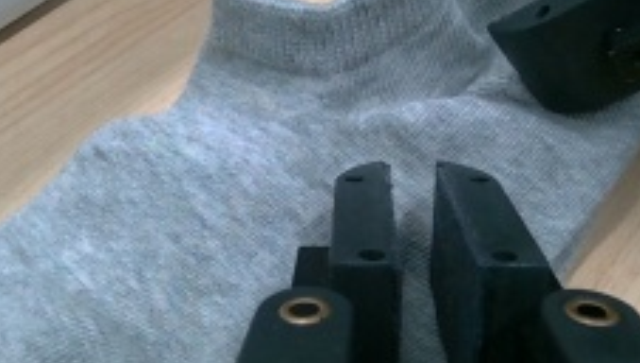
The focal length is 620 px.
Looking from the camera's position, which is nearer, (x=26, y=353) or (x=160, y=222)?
(x=26, y=353)

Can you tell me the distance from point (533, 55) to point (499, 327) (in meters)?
0.059

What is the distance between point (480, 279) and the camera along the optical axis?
0.067 m

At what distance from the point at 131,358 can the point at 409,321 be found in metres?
0.043

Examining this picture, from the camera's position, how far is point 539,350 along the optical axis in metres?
0.062

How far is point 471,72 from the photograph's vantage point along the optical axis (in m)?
0.118

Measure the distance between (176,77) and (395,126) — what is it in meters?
0.063

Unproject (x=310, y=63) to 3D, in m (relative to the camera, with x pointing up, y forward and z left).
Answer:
(0.020, 0.106, 0.002)

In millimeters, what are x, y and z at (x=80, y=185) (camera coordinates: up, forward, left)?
(-1, 121, 46)

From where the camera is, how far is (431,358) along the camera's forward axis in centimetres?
9.0

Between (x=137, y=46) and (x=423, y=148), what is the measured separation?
0.083 metres

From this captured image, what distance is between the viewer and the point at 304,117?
11.0 cm

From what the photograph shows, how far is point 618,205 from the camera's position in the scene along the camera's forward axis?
118 millimetres

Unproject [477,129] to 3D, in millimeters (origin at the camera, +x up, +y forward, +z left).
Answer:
(9, 105, -27)

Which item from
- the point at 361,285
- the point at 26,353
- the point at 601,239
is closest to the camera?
the point at 361,285

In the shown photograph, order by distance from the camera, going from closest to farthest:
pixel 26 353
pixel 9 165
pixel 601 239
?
pixel 26 353
pixel 601 239
pixel 9 165

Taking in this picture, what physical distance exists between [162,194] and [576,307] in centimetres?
8.0

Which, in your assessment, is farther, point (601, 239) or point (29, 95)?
point (29, 95)

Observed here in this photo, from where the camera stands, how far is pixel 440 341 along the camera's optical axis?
0.087 meters

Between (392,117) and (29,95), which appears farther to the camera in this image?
(29,95)

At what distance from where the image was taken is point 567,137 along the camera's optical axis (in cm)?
10.8

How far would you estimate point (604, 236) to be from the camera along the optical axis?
0.113 metres
